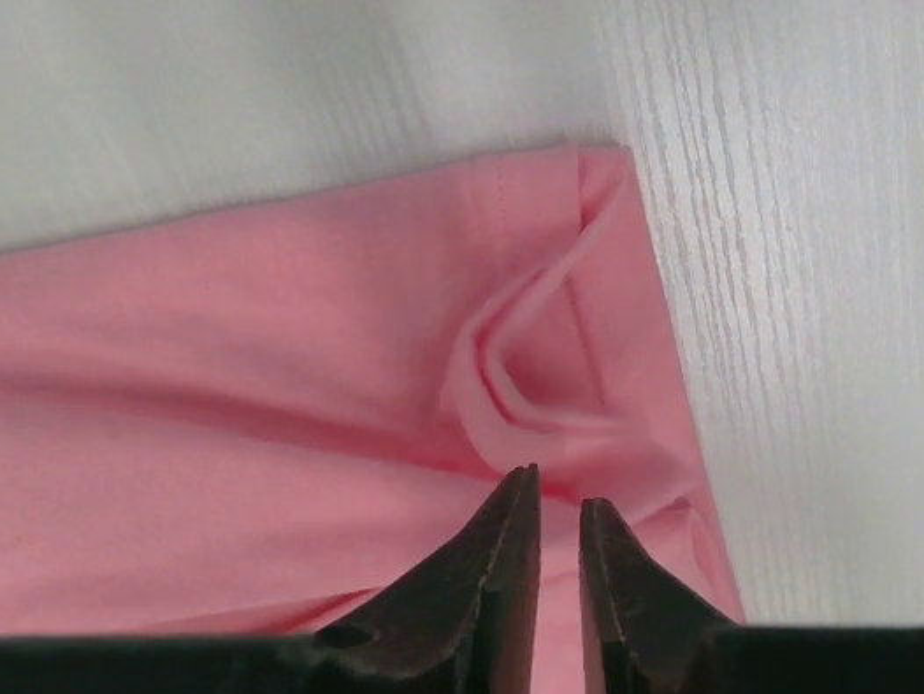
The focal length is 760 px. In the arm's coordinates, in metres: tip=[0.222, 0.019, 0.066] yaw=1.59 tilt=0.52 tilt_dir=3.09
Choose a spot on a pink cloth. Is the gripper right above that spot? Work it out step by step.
Pink cloth: pixel (171, 422)
Spot straight below the gripper: (547, 417)
Error right in the picture ≈ -0.098 m
Error up in the picture ≈ -0.001 m
Picture right, in the arm's axes = (cos(yaw), sin(yaw)) = (cos(1.59), sin(1.59)) = (-0.019, 1.000)
Picture up, in the arm's axes = (-sin(yaw), cos(yaw)) = (-1.000, -0.019)
Move = error right × picture right + error up × picture up = -0.098 × (-0.019, 1.000) + (-0.001) × (-1.000, -0.019) = (0.003, -0.098) m
Goal = tip + move = (0.222, 0.019) + (0.003, -0.098) = (0.225, -0.079) m
Distance to move = √(0.003² + (-0.098)²) = 0.098 m
Lined up (within 0.02 m)? 0.098 ≥ 0.02, so no
